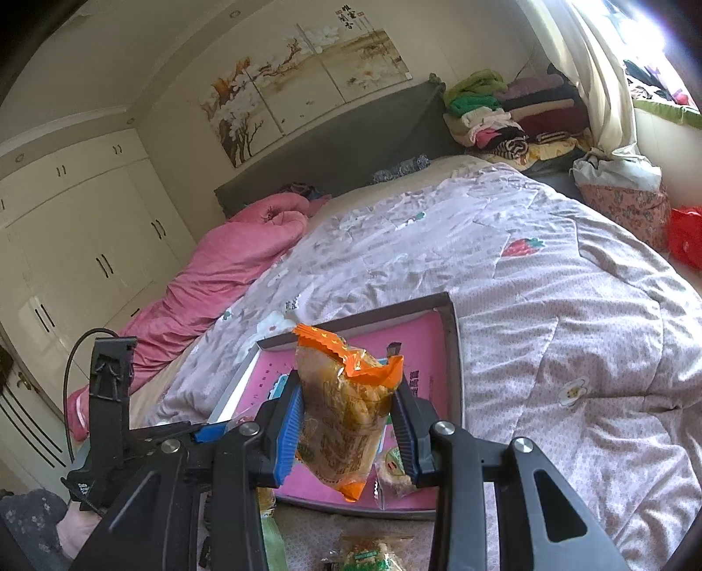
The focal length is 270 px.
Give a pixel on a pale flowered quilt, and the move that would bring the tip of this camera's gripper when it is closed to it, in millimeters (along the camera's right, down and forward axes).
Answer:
(549,308), offset (200, -36, 85)

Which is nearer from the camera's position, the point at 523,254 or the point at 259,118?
the point at 523,254

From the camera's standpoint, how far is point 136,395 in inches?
24.25

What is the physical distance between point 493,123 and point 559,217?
1.233m

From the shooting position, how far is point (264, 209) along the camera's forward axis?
1.189 metres

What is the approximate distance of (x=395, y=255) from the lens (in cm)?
53.8

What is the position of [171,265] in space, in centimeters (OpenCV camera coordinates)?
(-185.9, -43.9, 238.7)

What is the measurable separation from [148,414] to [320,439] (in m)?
0.553

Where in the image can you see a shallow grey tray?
(454, 352)

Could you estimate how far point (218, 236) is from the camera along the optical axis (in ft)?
2.654

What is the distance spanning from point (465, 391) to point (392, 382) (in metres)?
0.144

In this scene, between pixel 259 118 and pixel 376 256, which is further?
pixel 259 118

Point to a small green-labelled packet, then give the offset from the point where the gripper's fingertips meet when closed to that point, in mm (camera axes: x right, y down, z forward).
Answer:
(393, 472), offset (30, 75, 26)

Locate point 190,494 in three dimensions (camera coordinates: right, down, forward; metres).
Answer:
(-0.045, 0.054, 0.054)

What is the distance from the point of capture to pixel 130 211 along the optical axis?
195.6 cm

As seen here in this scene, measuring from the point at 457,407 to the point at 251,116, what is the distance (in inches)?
105.04

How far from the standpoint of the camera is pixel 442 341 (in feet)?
0.858

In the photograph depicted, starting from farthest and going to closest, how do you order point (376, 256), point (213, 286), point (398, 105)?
point (398, 105)
point (213, 286)
point (376, 256)

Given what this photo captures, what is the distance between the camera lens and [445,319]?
0.274 metres

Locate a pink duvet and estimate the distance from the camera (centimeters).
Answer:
(228,272), 81.1 centimeters

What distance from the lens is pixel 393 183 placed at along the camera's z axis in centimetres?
143.3
